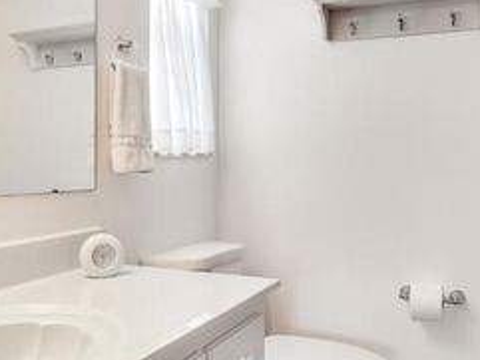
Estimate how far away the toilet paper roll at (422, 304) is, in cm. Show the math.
Opposite edges: (404, 301), (444, 301)
Physical size ≈ 13.8 cm
Size in the image = 444 - 404 = 40 px
Focal length ≈ 570 px
Depth = focal length * physical size / size in the image = 570 * 13.8 / 40 = 196.7 cm
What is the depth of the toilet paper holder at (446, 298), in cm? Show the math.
Opposite edges: (398, 292), (466, 298)
Physical size ≈ 24.2 cm
Size in the image = sqrt((466 - 398)^2 + (298 - 292)^2) = 68 px
Depth = focal length * physical size / size in the image = 570 * 24.2 / 68 = 202.9 cm
